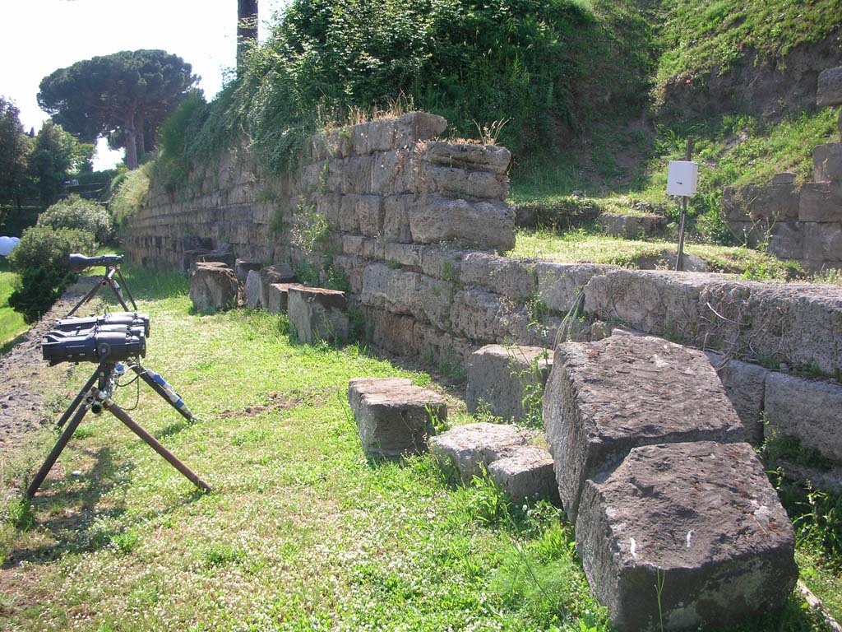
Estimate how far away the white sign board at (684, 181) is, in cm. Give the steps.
Opposite edges: (682, 160), (682, 197)
True size: about 31.3 cm
Apparent size = 197 - 160 = 37 px
Focal length: about 700 px
Depth = focal length * true size / apparent size = 700 * 31.3 / 37 = 592.2 cm
